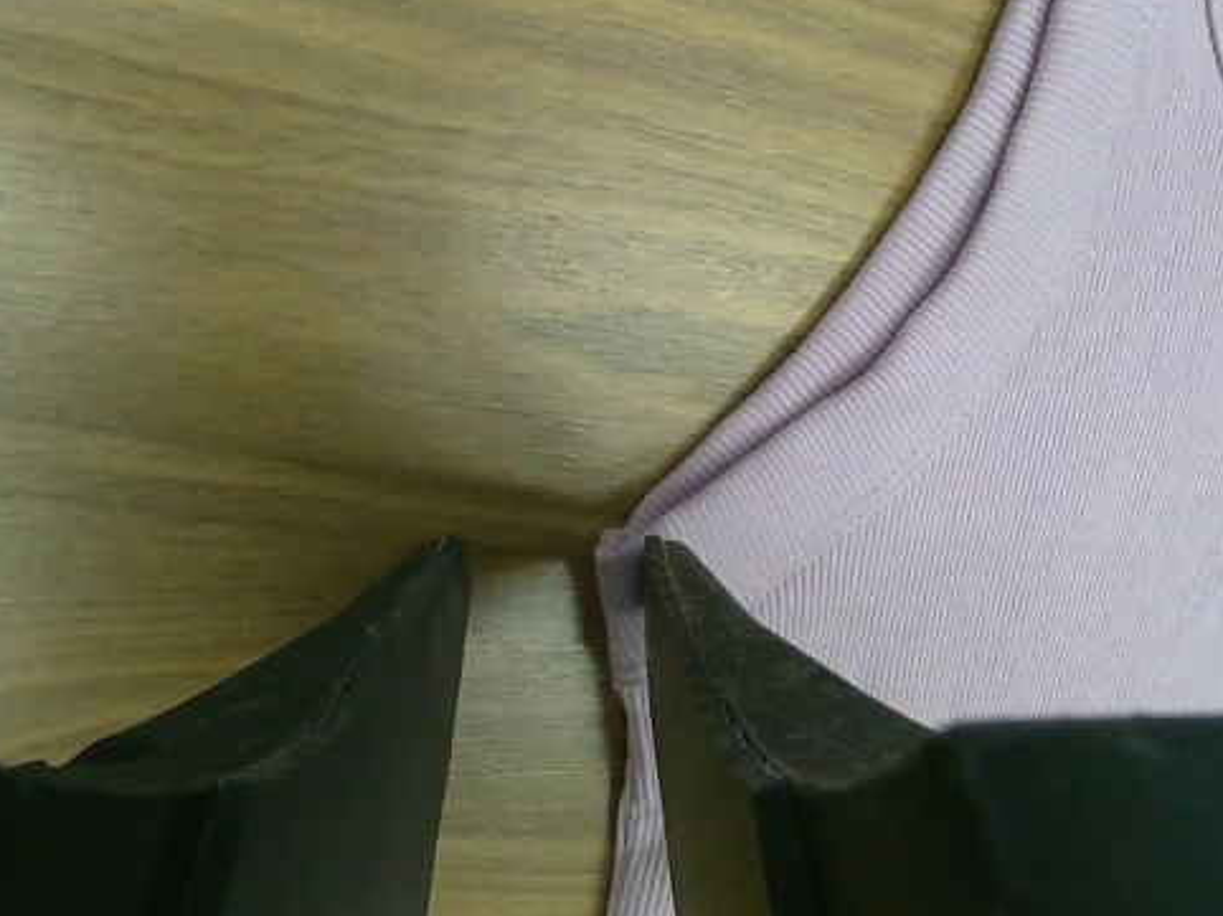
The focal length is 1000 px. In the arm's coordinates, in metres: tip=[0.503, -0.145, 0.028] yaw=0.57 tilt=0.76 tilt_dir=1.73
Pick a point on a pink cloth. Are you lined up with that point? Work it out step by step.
Pink cloth: at (1072, 470)
Going straight down, the gripper lands at: (536, 543)
Gap right in the image ~ 0.108 m
Gap up in the image ~ 0.002 m
Image right, in the arm's axes = (cos(yaw), sin(yaw)) = (cos(0.57), sin(0.57)) = (0.842, 0.540)
Image up, in the arm's axes = (-sin(yaw), cos(yaw)) = (-0.540, 0.842)
Move = gap right * image right + gap up * image up = 0.108 * (0.842, 0.540) + 0.002 * (-0.540, 0.842) = (0.090, 0.060) m
New position = tip + move = (0.503, -0.145) + (0.090, 0.060) = (0.593, -0.085) m
Distance to move = sqrt(0.090**2 + 0.060**2) = 0.108 m
Lined up (within 0.02 m)? 0.108 >= 0.02, so no
